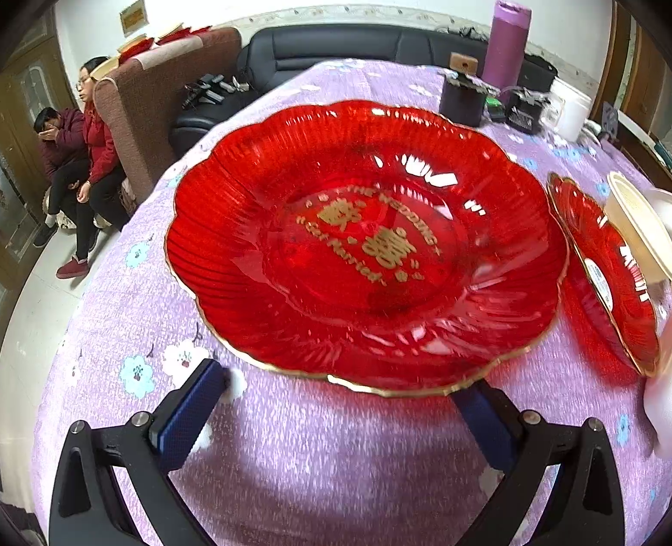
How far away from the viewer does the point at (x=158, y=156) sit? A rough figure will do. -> ~94 cm.
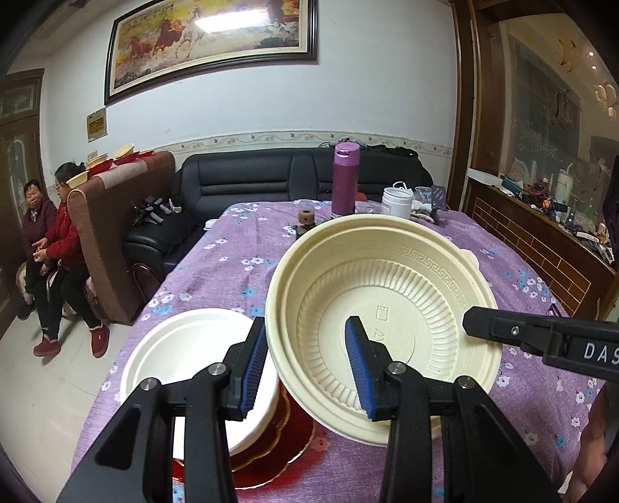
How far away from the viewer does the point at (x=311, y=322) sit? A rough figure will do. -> ~15 cm.
